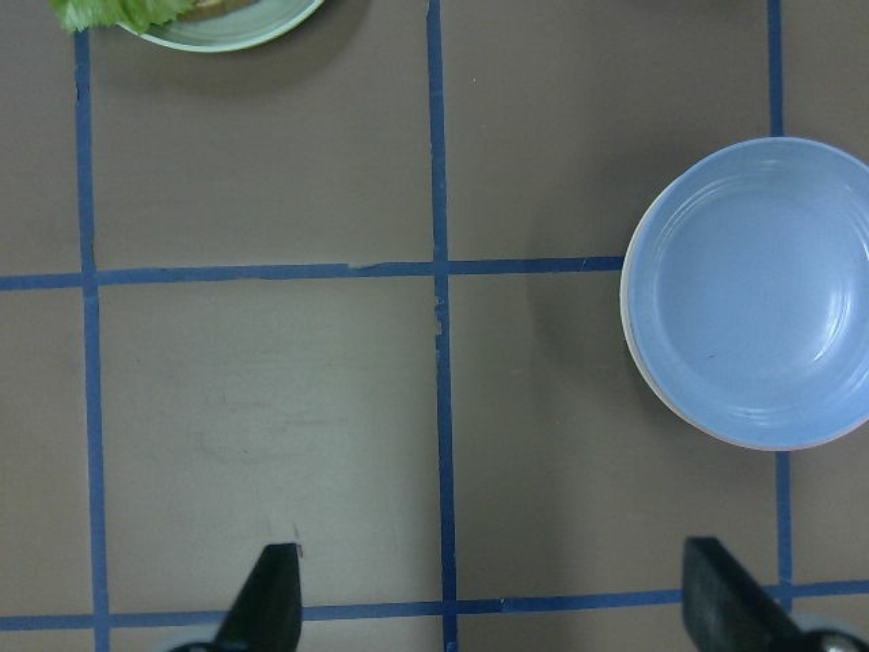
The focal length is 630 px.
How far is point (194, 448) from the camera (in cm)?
44.0
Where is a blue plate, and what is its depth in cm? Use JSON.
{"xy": [752, 292], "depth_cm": 44.4}
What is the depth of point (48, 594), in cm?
43.9
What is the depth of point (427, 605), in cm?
44.6
